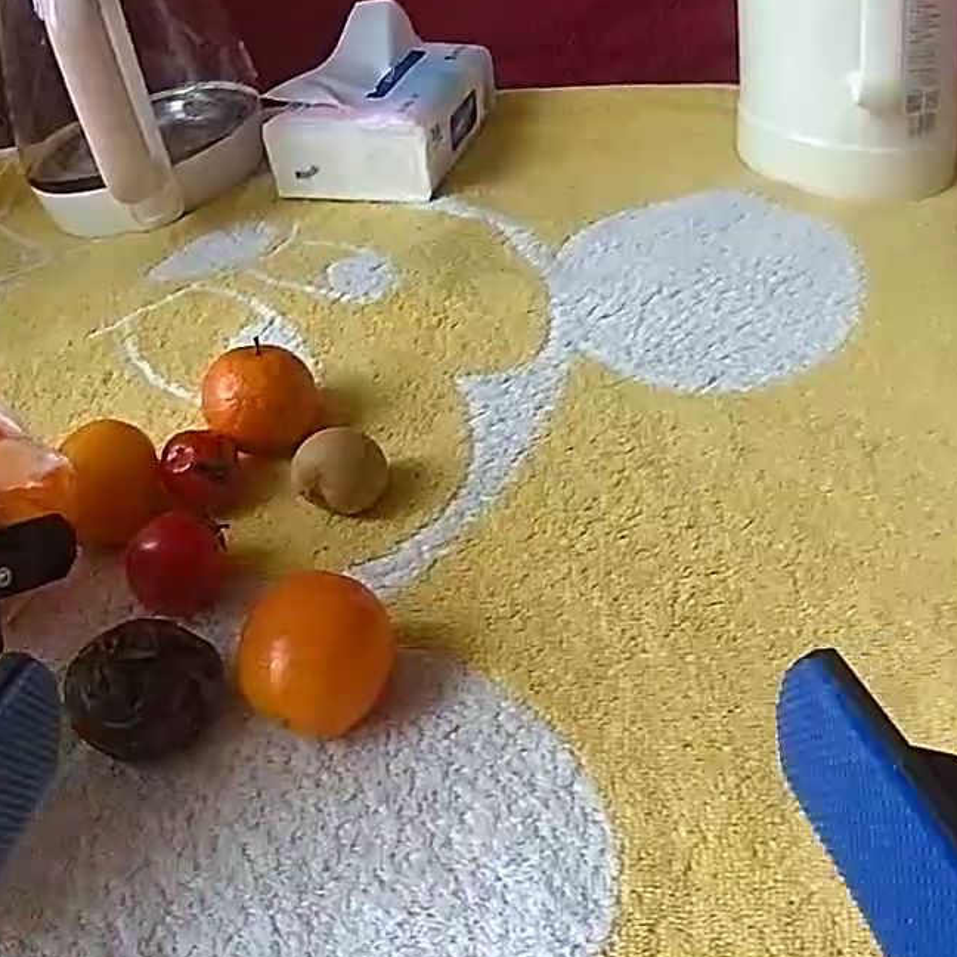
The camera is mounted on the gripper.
(1) If the round glossy orange near 318,644 is handed over to where the dark brown wrinkled fruit near 145,684 sits, which way does it travel in the image, right or left?
Solution: left
(2) Is it accurate to tell a viewer of this photo that the round glossy orange near 318,644 sits on the right side of the dark brown wrinkled fruit near 145,684?
Solution: yes
(3) If the smaller tomato near 179,551 is the target, which direction of camera turn would worsen the aim, left or right?
Solution: right
(4) If the robot grabbed at the view's centre and missed the smaller tomato near 179,551, which way should the next attempt move, right or left?
Solution: left
